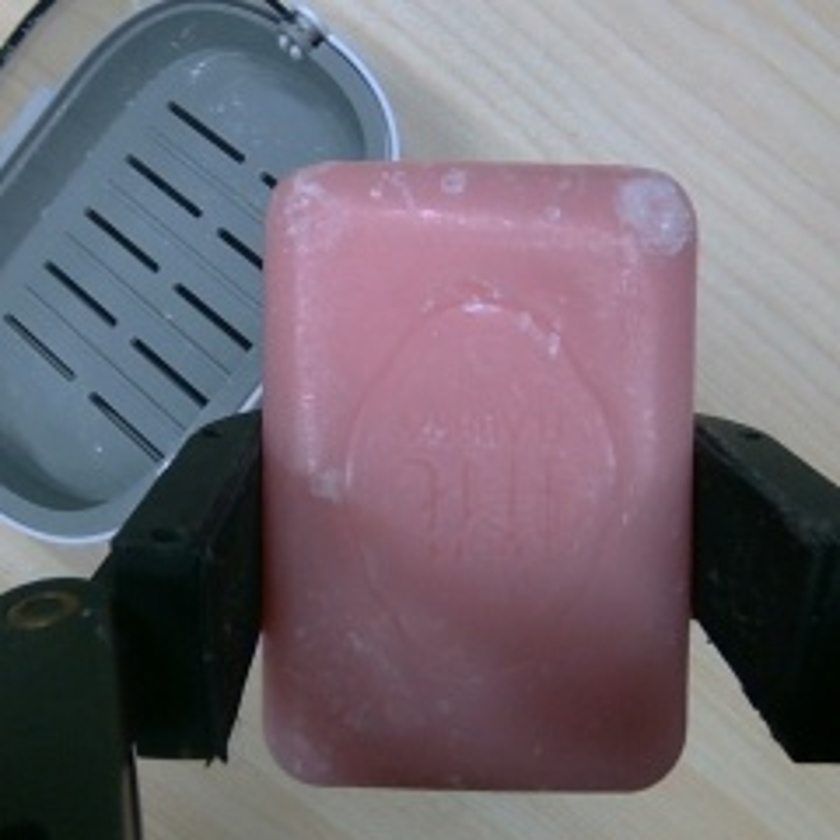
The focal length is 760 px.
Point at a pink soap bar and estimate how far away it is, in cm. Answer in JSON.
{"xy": [481, 379], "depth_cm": 8.5}
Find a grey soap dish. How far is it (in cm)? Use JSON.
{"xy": [47, 306], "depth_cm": 18.7}
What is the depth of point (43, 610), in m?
0.07
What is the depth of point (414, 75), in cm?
21.2
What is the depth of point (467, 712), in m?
0.09
